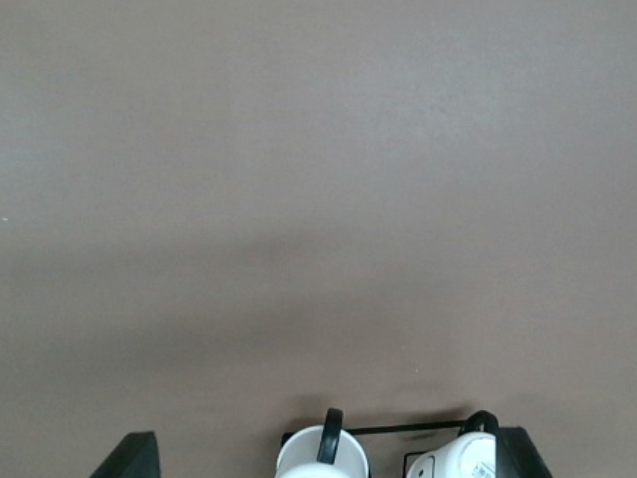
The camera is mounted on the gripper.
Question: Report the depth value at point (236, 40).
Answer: 59.4 cm

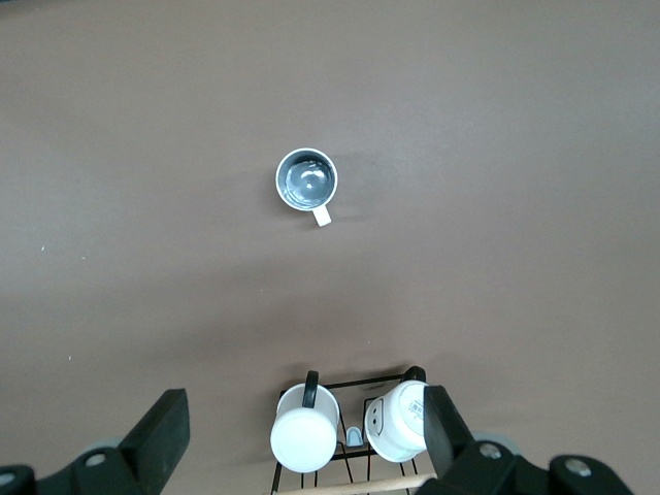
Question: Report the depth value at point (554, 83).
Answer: 60.1 cm

